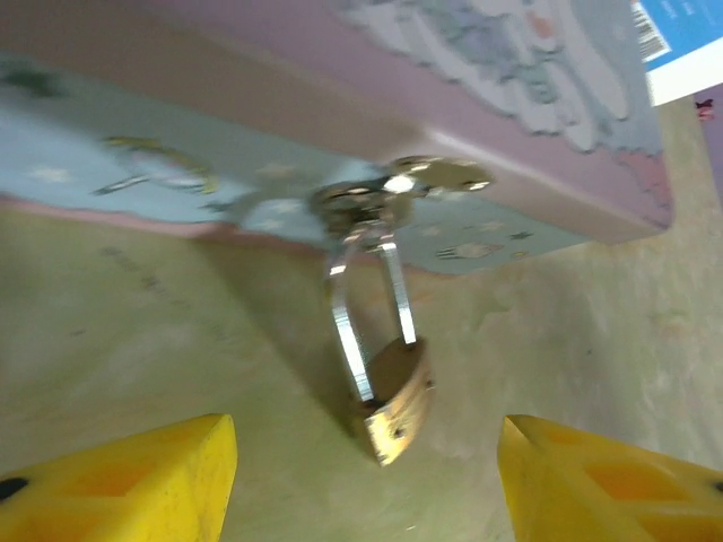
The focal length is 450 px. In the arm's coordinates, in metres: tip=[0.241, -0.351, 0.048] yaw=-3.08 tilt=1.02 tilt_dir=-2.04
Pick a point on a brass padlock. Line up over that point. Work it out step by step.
Brass padlock: pixel (392, 388)
Spot straight below the gripper: (286, 409)
Error right in the image ~ 0.019 m
Error up in the image ~ 0.006 m
Image right, in the arm's axes = (cos(yaw), sin(yaw)) = (cos(-3.08), sin(-3.08)) = (-0.998, -0.062)
Image up, in the arm's axes = (-sin(yaw), cos(yaw)) = (0.062, -0.998)
Move = error right * image right + error up * image up = 0.019 * (-0.998, -0.062) + 0.006 * (0.062, -0.998) = (-0.019, -0.007) m
New position = tip + move = (0.241, -0.351) + (-0.019, -0.007) = (0.222, -0.358) m
Length of the move = sqrt((-0.019)**2 + (-0.007)**2) = 0.02025 m
Lined up before the move (within 0.02 m)? 0.02025 >= 0.02, so no
